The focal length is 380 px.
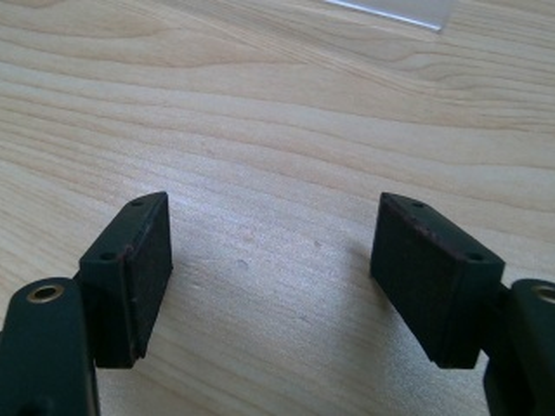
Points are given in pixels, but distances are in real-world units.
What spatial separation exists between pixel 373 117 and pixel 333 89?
0.73 inches

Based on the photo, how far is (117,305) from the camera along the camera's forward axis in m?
0.062

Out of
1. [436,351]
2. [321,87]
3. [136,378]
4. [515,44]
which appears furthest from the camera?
[515,44]

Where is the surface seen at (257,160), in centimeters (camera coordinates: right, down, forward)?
(-0.7, -1.6, 12.4)

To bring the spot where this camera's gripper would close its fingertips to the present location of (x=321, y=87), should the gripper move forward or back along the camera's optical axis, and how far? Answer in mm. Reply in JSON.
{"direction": "forward", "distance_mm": 31}

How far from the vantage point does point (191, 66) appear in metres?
0.144

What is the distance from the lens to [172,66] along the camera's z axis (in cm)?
14.3

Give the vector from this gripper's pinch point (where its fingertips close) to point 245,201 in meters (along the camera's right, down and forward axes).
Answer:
(-0.008, -0.008, 0.004)

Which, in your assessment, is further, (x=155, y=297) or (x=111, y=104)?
(x=111, y=104)

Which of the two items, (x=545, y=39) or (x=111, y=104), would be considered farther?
(x=545, y=39)

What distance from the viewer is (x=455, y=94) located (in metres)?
0.146

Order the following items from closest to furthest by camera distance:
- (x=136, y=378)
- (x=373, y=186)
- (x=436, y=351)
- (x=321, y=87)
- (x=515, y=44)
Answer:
1. (x=436, y=351)
2. (x=136, y=378)
3. (x=373, y=186)
4. (x=321, y=87)
5. (x=515, y=44)

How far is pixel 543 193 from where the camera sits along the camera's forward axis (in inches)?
5.00

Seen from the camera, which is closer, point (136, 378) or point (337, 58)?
point (136, 378)

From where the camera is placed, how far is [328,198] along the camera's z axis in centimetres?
11.9

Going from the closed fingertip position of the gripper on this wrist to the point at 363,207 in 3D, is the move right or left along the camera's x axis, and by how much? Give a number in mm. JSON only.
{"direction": "right", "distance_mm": 28}

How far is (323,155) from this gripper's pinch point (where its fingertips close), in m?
0.033

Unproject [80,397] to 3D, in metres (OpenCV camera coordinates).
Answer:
(-0.024, 0.023, 0.043)

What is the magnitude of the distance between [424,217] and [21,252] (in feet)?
0.350

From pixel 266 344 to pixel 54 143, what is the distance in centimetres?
9.6

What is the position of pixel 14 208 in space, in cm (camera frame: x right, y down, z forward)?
(-8.1, 0.0, 10.9)

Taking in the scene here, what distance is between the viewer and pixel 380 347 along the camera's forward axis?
3.88 inches

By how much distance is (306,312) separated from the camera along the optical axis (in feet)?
0.332

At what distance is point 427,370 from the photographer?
9.7cm

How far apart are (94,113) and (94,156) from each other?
0.064 ft

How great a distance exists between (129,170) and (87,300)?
66mm
